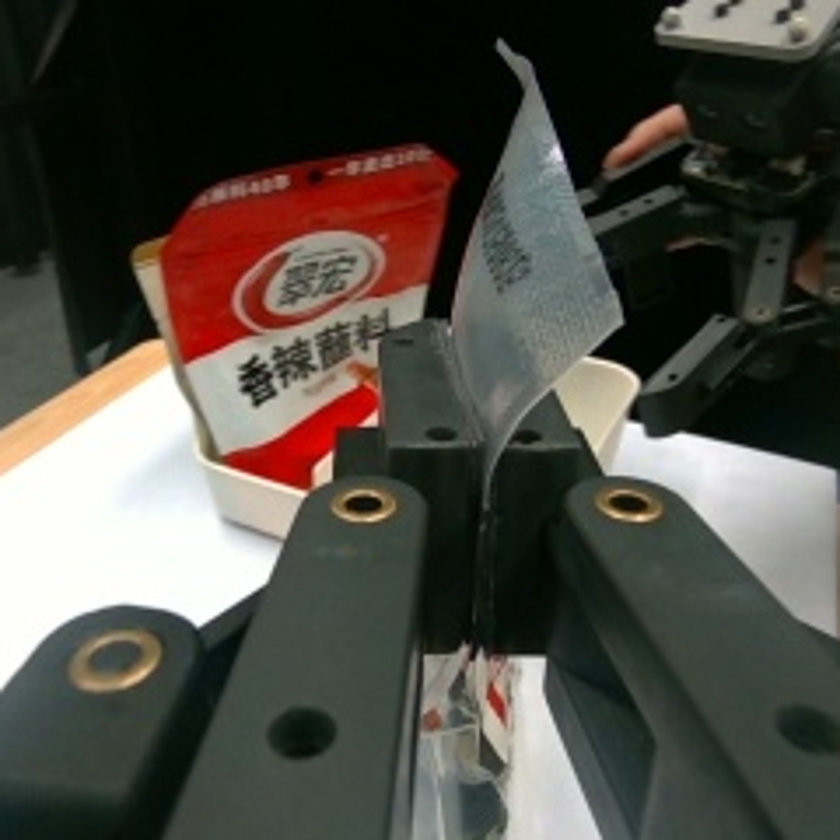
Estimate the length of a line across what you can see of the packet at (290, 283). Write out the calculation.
True size ≈ 17.5 cm
Opposite edges: (244, 470), (321, 161)
Size in pixels = √((321 - 244)² + (470 - 161)²) = 318 px
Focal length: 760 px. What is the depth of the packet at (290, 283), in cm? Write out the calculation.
Distance = focal length · true size / size in pixels = 760 · 17.5 / 318 = 41.8 cm
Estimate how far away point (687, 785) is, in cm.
5.4
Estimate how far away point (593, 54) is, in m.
0.83
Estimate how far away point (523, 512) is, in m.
0.09
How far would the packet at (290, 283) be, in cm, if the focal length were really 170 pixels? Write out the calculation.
Distance = focal length · true size / size in pixels = 170 · 17.5 / 318 = 9.4 cm
